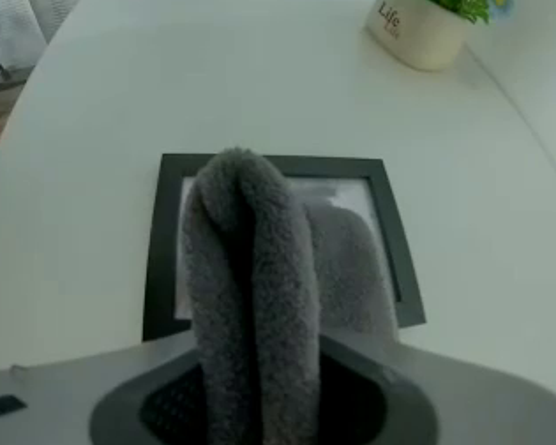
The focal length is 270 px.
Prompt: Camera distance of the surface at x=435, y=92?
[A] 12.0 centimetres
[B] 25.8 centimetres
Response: B

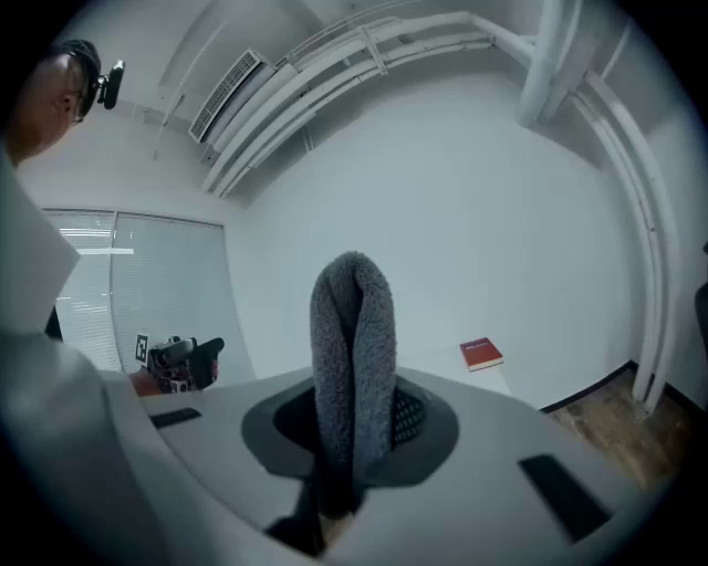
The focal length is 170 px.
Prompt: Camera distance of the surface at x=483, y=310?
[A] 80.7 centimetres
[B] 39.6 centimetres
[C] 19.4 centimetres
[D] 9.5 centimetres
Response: A

